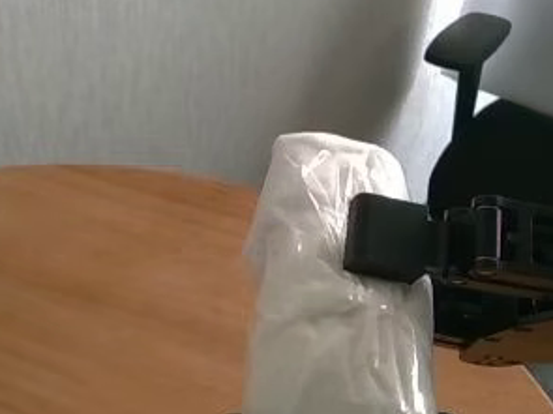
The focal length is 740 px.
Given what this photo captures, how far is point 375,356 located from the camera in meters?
0.149

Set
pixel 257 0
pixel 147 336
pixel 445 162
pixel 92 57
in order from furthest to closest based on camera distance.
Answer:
pixel 445 162 > pixel 257 0 > pixel 92 57 > pixel 147 336

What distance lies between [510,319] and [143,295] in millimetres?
292

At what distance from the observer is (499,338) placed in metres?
0.212

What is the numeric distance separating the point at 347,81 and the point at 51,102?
1.903 ft

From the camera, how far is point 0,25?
582 mm

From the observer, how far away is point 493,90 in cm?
136.3

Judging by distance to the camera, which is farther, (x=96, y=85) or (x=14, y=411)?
(x=96, y=85)

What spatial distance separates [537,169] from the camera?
120.0cm

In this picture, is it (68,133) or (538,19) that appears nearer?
(68,133)

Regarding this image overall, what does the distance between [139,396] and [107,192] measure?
18.5 cm

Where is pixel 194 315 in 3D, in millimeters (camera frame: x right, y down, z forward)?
(-50, 66, 443)

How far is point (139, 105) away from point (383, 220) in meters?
0.627

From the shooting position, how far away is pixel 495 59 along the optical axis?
4.379ft

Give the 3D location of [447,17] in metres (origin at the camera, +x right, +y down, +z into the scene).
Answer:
(0.319, -0.353, 1.379)

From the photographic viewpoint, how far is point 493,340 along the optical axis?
0.215m

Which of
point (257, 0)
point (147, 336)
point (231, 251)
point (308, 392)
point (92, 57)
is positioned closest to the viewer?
point (308, 392)

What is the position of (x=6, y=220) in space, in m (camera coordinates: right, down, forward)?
(-0.182, 0.009, 0.499)

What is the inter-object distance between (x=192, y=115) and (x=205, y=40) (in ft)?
0.284

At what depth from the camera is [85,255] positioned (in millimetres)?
478

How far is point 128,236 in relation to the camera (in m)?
0.494

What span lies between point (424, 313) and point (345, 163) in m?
0.044

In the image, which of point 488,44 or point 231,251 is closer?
point 231,251
